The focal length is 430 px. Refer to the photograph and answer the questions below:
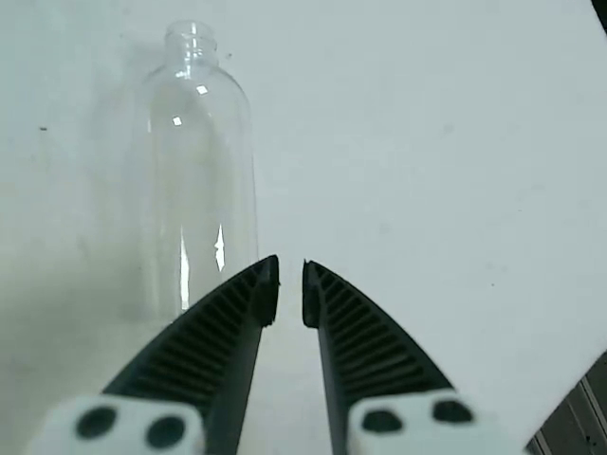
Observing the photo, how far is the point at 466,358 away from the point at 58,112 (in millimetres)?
230

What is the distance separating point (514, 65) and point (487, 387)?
0.206 meters

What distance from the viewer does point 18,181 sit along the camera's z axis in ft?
0.541

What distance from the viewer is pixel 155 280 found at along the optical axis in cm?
17.9

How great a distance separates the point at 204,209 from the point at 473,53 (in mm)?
200

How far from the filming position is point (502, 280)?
0.253 metres

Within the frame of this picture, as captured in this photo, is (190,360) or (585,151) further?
(585,151)

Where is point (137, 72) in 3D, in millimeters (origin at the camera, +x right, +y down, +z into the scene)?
(-77, -68, 189)

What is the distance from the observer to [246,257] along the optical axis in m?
0.195

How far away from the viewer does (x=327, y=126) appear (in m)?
0.222

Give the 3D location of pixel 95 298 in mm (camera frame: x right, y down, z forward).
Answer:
(-86, 28, 169)

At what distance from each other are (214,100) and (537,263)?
212 millimetres

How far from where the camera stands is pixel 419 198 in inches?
9.38

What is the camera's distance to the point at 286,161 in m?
0.210

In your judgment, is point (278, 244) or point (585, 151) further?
point (585, 151)

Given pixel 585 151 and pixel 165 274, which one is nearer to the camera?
pixel 165 274

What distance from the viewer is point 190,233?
187mm
